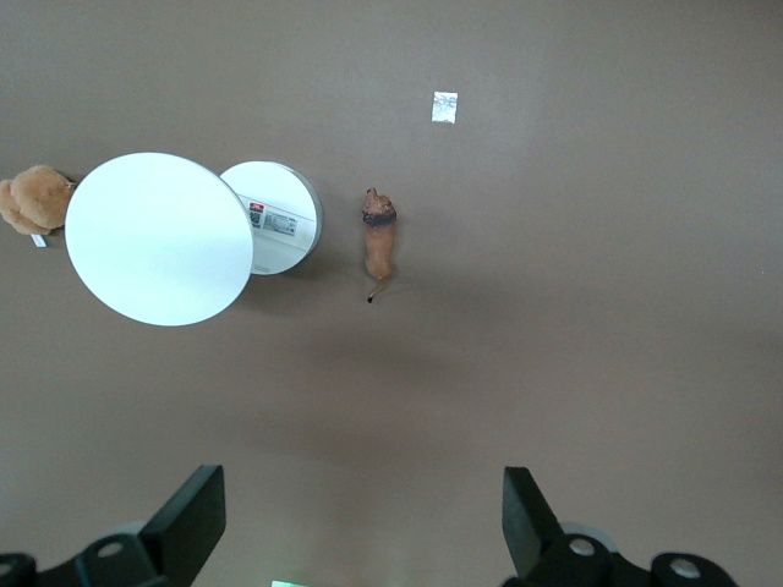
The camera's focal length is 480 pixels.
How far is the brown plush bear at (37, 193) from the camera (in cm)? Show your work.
Real size ≈ 7.3 cm
Edge pixels: (37, 166), (37, 234)
Size in the image = 234 - 166 = 68 px
Distance from the camera = focal length · real size / size in the image = 480 · 7.3 / 68 = 51.5 cm
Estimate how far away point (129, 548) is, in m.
0.104
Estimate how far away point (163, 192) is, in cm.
30.0
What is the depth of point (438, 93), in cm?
48.8
